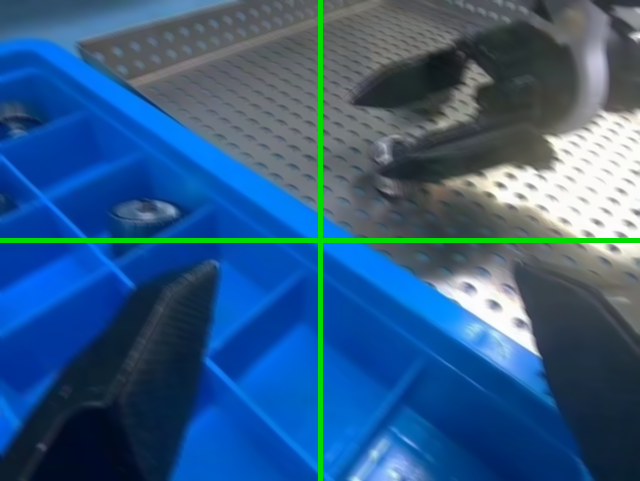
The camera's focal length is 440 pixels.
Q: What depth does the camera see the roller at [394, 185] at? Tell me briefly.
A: I'd say 27.1 cm.
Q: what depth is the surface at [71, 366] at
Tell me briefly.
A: Maybe 6.5 cm.
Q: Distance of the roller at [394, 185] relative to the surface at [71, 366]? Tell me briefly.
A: The distance is about 22.9 cm.
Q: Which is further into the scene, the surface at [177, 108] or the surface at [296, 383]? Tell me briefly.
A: The surface at [177, 108] sits farther back.
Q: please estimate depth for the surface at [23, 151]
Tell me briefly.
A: The depth is 22.8 cm.
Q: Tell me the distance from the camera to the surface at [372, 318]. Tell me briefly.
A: Its depth is about 15.6 cm.
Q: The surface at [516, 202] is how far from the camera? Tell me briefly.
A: About 28.0 cm.
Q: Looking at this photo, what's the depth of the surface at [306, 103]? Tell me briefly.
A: I'd say 35.5 cm.
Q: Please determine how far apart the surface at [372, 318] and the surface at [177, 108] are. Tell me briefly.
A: Roughly 26.4 cm in a straight line.
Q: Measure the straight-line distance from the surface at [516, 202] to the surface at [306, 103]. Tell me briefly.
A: I get 18.0 cm.
